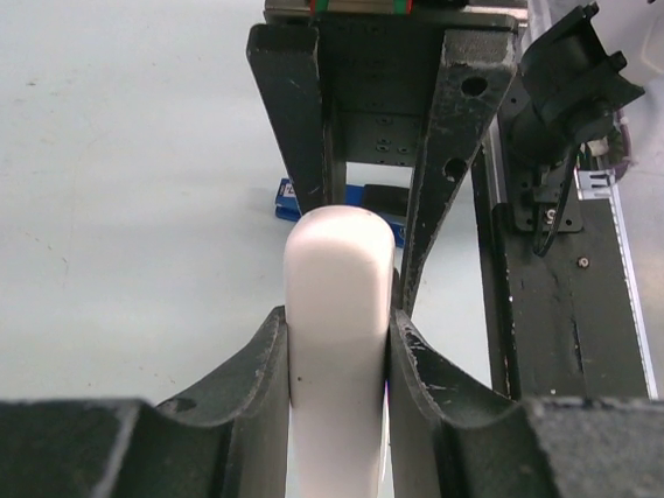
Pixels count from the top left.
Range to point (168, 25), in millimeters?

526 millimeters

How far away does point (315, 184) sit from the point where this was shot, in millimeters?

175 millimeters

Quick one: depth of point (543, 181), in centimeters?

45.3 centimeters

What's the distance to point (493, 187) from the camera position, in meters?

0.472 meters

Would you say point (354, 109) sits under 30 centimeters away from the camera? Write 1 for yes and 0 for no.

1

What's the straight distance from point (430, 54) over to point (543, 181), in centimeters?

36.2 centimeters

